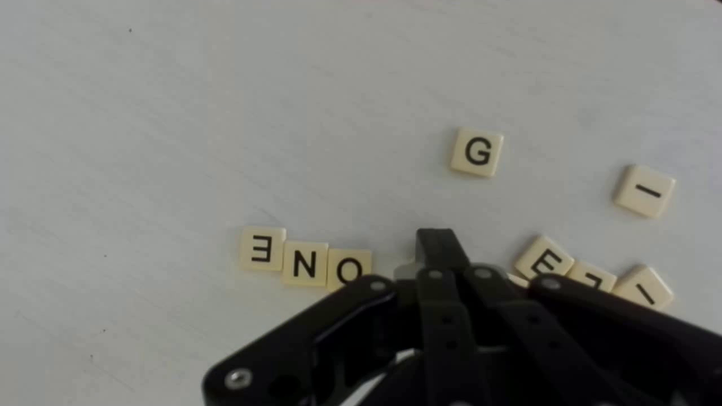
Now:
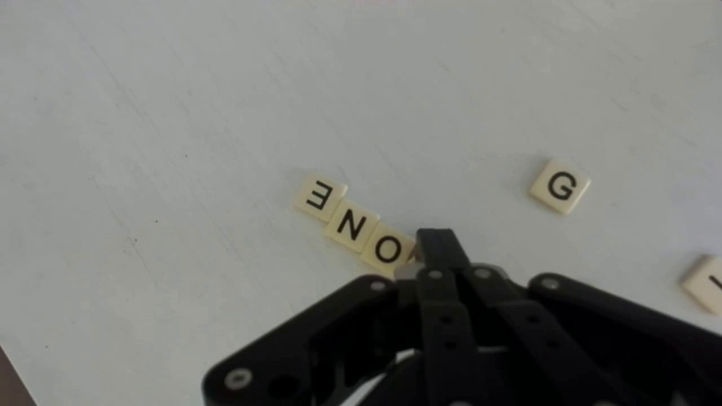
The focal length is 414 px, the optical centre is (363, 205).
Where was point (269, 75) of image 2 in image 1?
[154, 144]
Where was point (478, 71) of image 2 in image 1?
[360, 65]
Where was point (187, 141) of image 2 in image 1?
[99, 241]
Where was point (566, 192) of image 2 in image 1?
[484, 155]
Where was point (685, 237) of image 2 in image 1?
[604, 156]
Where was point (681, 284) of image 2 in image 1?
[614, 201]
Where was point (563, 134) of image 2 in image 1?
[463, 99]
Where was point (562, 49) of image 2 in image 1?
[433, 14]
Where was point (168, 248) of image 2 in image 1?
[128, 351]
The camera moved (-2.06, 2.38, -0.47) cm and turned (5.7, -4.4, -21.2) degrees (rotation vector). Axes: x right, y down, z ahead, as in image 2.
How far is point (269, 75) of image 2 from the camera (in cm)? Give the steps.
In image 1: (154, 144)
Lens distortion: small
Without the rotation = (154, 144) rotated by (-5.7, 4.4, 21.2) degrees = (222, 124)
Disparity in y = 124 - 75 = 49 px
Pixels from centre = 124 - 205 = -81 px
Depth = (focal length * move down - pixels from centre * move ahead) / disparity = (414 * 2.38 - (-81) * (-0.47)) / 49 = (985.32 - 38.07) / 49 = 947.25 / 49 = 19.3 cm
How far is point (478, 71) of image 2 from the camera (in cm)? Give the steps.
In image 1: (360, 65)
Lens distortion: small
Without the rotation = (360, 65) rotated by (-5.7, 4.4, 21.2) degrees = (433, 122)
Disparity in y = 122 - 71 = 51 px
Pixels from centre = 122 - 205 = -83 px
Depth = (focal length * move down - pixels from centre * move ahead) / disparity = (414 * 2.38 - (-83) * (-0.47)) / 51 = (985.32 - 39.01) / 51 = 946.31 / 51 = 18.6 cm
